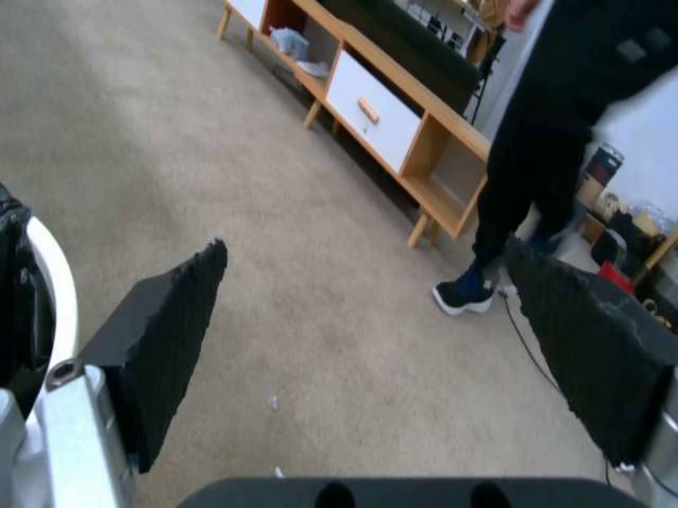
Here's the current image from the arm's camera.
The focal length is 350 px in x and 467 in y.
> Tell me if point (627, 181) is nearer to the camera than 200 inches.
Yep
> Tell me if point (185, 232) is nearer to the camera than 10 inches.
Nope
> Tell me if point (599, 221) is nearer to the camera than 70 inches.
Nope
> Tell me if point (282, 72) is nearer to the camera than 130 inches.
Yep
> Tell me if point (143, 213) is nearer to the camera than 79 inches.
Yep
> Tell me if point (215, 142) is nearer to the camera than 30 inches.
Nope
